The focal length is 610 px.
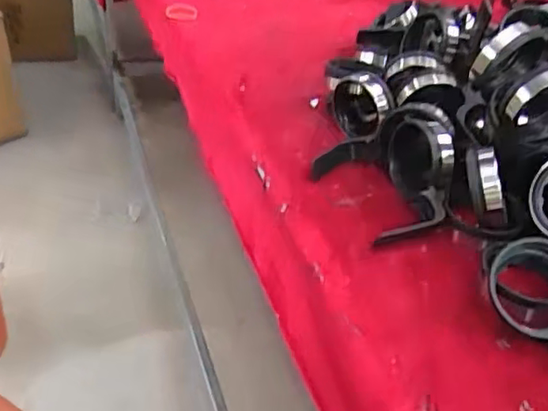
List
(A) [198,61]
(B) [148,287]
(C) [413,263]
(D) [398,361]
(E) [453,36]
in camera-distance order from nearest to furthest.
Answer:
(D) [398,361]
(C) [413,263]
(E) [453,36]
(A) [198,61]
(B) [148,287]

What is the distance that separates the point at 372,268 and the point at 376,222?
5.5 centimetres

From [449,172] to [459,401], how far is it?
21.3 cm

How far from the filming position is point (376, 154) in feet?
1.866

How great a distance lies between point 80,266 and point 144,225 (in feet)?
0.991

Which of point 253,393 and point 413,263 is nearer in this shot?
point 413,263

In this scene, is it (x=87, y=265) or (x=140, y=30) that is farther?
(x=140, y=30)

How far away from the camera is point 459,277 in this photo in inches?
18.63

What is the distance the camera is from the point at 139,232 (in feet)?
5.473

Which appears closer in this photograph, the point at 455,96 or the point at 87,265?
the point at 455,96

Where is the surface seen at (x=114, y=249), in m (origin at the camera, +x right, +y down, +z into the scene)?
(-0.448, 0.124, 1.735)

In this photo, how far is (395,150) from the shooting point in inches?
21.84

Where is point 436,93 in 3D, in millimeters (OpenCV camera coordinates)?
(154, -106, 573)

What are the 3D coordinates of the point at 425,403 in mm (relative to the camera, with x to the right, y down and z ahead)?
(93, 121, 374)

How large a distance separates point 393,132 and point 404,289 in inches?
6.41

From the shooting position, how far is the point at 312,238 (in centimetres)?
49.8

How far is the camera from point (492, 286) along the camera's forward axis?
17.19 inches

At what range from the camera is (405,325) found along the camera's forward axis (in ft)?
1.407

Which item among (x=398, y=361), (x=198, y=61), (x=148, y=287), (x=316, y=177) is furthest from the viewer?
(x=148, y=287)

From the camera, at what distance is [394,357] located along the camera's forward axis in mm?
404

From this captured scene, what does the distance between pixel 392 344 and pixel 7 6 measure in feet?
6.691

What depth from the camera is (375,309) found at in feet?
1.440

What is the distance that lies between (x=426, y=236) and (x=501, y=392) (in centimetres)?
15.0
